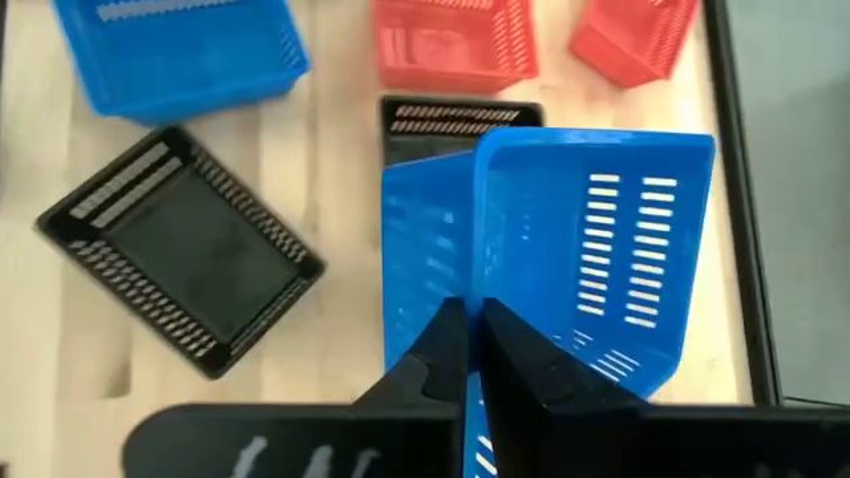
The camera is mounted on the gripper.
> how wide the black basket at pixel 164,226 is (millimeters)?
around 152 mm
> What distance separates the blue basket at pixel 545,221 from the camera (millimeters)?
around 204 mm
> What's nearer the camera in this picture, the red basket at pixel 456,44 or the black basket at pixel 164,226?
the black basket
